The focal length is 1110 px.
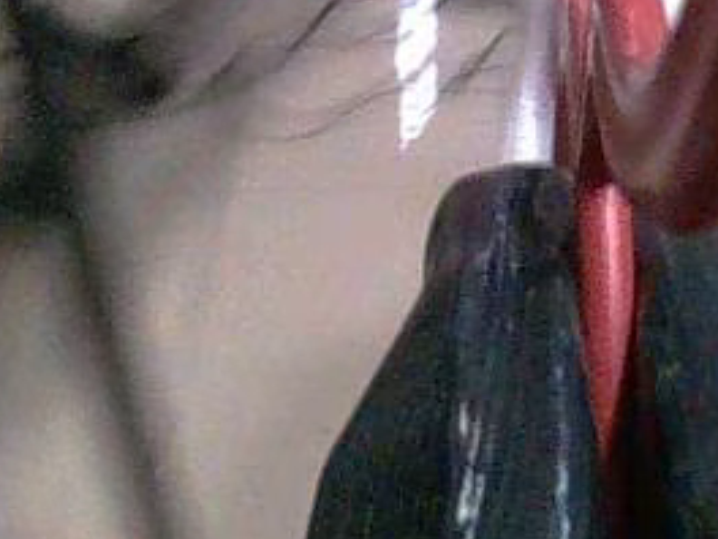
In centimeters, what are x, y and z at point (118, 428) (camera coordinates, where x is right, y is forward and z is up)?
(-15.2, 74.7, -9.9)

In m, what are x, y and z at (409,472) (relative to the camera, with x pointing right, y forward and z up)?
(0.003, 0.062, -0.011)

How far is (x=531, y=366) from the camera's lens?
0.07m

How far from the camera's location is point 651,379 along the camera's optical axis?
6.7 centimetres

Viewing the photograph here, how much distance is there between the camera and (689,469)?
61 millimetres

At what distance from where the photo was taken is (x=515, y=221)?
0.08 metres

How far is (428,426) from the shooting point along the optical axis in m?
0.06

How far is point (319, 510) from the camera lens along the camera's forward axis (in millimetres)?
67

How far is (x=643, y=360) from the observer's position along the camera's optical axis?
0.226 ft

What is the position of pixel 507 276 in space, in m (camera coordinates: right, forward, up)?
(0.010, 0.071, 0.000)

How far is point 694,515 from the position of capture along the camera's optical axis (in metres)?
0.06

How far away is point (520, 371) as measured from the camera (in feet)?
0.21
